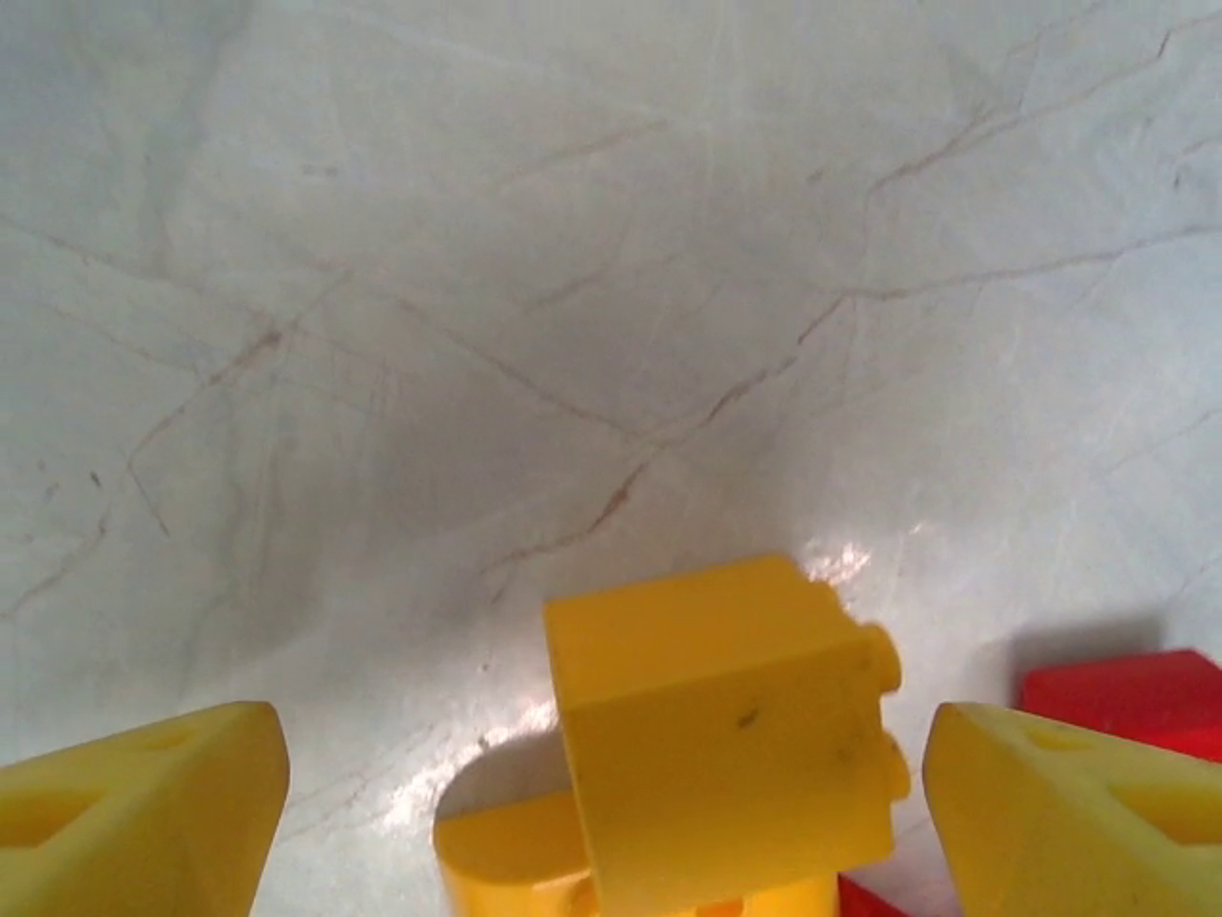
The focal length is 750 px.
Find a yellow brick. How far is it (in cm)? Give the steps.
Location: (726, 746)
Edge pixels: (571, 772), (881, 716)
Size in pixels = √((881 - 571)² + (772 - 716)²) = 315 px
Actual size ≈ 3.7 cm
Distance = focal length · actual size / size in pixels = 750 · 3.7 / 315 = 8.8 cm
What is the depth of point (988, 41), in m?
0.107
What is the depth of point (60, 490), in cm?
10.3
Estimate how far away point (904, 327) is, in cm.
11.4
